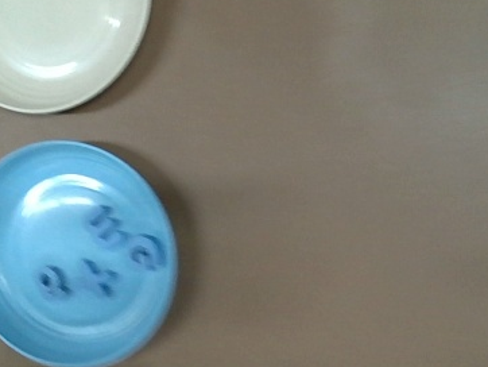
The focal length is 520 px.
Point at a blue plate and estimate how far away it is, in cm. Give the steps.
Position in the image: (69, 259)
Edges: (16, 151), (120, 360)
Apparent size = √((120 - 16)² + (360 - 151)²) = 233 px
True size ≈ 19.9 cm
Distance = focal length × true size / apparent size = 520 × 19.9 / 233 = 44.4 cm
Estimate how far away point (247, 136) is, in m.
0.431
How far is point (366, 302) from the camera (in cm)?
42.5
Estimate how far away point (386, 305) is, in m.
0.422
